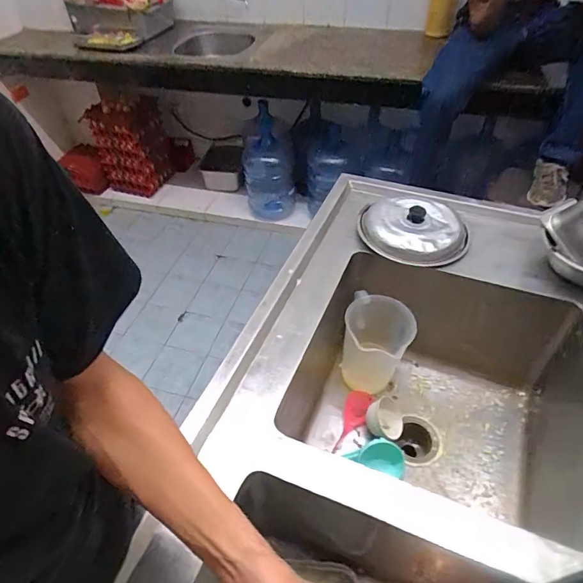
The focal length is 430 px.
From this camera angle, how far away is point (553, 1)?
4.189 ft

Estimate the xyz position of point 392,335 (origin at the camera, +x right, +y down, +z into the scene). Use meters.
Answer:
(0.228, 0.099, 0.969)

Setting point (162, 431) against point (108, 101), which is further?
point (108, 101)

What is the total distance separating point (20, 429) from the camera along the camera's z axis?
24.6 cm

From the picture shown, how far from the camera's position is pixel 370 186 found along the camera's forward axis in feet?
3.593

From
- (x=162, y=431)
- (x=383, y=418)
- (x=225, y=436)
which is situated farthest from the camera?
(x=383, y=418)

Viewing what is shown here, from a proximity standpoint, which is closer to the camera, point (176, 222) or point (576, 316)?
point (576, 316)

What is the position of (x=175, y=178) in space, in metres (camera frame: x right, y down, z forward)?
(-0.669, -0.650, 2.472)

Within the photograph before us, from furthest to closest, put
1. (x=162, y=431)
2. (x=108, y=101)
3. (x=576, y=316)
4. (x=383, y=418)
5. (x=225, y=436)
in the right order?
(x=108, y=101), (x=383, y=418), (x=576, y=316), (x=225, y=436), (x=162, y=431)

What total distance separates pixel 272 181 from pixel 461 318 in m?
1.505

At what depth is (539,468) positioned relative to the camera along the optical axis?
2.865 ft

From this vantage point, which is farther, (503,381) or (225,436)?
(503,381)

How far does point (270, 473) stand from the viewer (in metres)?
0.618

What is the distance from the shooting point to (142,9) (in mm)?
2064

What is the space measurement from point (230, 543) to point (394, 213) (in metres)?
0.756

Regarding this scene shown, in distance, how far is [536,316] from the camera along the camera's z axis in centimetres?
87.2

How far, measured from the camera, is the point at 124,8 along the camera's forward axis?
2050 millimetres

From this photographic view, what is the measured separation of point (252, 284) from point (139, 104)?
1.113 metres

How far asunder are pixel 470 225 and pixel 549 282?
214mm

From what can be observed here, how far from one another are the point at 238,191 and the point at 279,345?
67.18 inches

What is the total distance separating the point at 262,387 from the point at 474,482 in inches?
20.00

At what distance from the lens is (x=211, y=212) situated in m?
2.415

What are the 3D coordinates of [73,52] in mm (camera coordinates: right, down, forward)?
(-1092, -1198, 2152)
